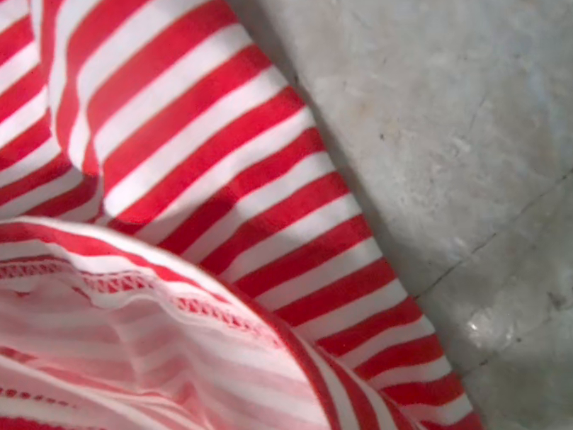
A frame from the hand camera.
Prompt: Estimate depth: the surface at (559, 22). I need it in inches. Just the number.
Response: 2.7

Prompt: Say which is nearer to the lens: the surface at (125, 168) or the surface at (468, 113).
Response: surface at (468, 113)

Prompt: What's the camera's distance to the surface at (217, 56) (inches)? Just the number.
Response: 3.7

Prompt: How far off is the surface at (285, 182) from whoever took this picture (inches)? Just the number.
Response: 3.9

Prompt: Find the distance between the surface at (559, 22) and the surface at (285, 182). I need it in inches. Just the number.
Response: 2.1

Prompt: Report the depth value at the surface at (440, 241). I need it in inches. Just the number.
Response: 3.5

